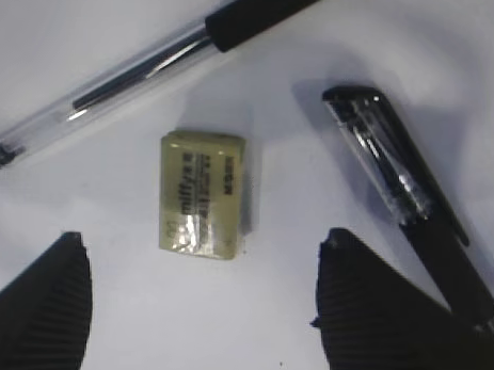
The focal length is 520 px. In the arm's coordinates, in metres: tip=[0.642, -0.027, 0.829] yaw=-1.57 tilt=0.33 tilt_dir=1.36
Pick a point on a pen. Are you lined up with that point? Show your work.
Pen: at (371, 128)
Where the gripper would land: (220, 208)
Error right in the image ≈ 0.036 m
Error up in the image ≈ 0.023 m
Image right, in the arm's axes = (cos(yaw), sin(yaw)) = (cos(-1.57), sin(-1.57)) = (0.001, -1.000)
Image up, in the arm's axes = (-sin(yaw), cos(yaw)) = (1.000, 0.001)
Move = error right × image right + error up × image up = 0.036 × (0.001, -1.000) + 0.023 × (1.000, 0.001) = (0.023, -0.036) m
Goal = tip + move = (0.642, -0.027) + (0.023, -0.036) = (0.665, -0.063) m
Length of the move = √(0.023² + (-0.036)²) = 0.043 m
Lined up (within 0.02 m)? 0.043 ≥ 0.02, so no
